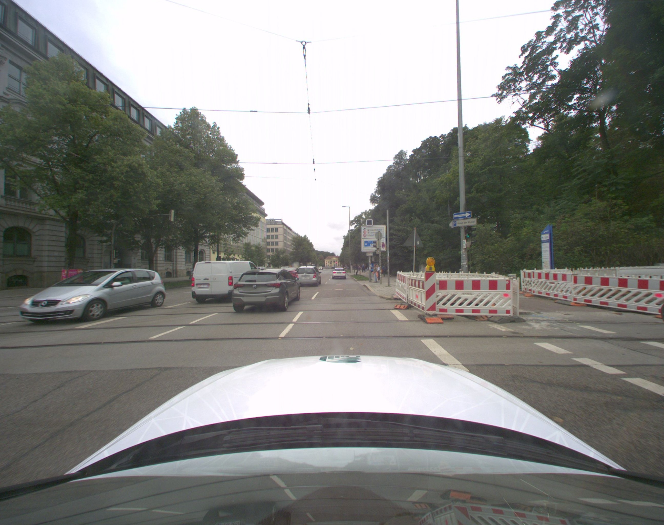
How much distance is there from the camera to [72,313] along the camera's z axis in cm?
733

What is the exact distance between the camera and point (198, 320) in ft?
22.7

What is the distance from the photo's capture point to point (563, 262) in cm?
1228

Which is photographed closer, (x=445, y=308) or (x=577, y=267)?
(x=445, y=308)

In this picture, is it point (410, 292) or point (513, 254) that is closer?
point (410, 292)

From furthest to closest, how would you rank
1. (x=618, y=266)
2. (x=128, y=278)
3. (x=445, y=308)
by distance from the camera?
1. (x=618, y=266)
2. (x=128, y=278)
3. (x=445, y=308)

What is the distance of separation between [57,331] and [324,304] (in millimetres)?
7332

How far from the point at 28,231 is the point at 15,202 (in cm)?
239

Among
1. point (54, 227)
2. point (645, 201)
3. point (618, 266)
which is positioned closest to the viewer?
point (618, 266)

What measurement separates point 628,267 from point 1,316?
24232mm

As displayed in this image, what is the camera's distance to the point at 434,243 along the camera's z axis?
82.1 ft

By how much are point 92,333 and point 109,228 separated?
2226 cm

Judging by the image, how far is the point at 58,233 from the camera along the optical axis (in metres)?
22.1

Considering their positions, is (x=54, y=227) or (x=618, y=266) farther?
(x=54, y=227)

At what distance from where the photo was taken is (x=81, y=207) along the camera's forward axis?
14.2 meters

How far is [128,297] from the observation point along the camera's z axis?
862 cm

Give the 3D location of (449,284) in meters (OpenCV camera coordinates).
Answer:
(2.97, 0.62, 6.53)

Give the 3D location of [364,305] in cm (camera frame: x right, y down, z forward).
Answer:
(106, 162, 925)

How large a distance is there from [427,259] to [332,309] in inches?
773

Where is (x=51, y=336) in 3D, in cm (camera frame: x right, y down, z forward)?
(-633, 166, 551)

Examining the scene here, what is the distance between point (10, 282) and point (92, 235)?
7.37 meters

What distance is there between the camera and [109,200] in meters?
14.6

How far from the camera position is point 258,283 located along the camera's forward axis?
7.53 meters
